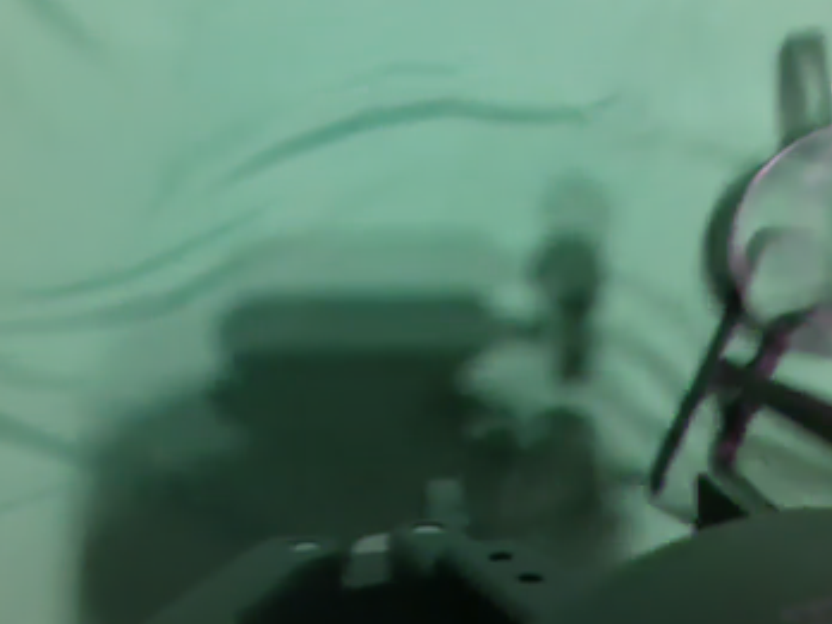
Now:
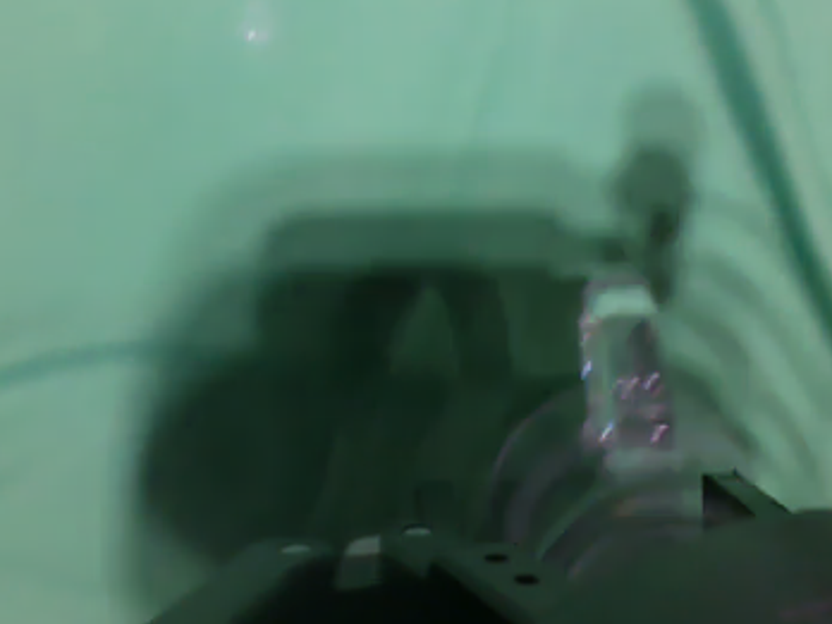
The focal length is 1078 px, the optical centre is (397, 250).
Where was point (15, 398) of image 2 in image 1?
[330, 154]
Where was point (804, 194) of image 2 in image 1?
out of view
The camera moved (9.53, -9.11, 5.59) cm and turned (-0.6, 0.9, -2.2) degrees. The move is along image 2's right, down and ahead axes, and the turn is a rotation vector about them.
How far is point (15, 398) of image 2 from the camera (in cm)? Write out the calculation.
Match in image 1: (330, 154)
Lens distortion: small
With the camera's turn undone = (330, 154) rotated by (0.6, -0.9, 2.2) degrees = (317, 140)
Parallax in x = 317 − 15 = 302 px
Pixels from centre = 317 − 397 = -80 px
Depth = (focal length × move right − pixels from centre × move ahead) / parallax = (1078 × 9.53 − (-80) × 5.59) / 302 = (10273.34 − (-447.2)) / 302 = 10720.54 / 302 = 35.5 cm
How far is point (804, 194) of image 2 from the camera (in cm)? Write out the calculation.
Match in image 1: out of view, so can't triangulate
Estimated depth ≈ 38.0 cm
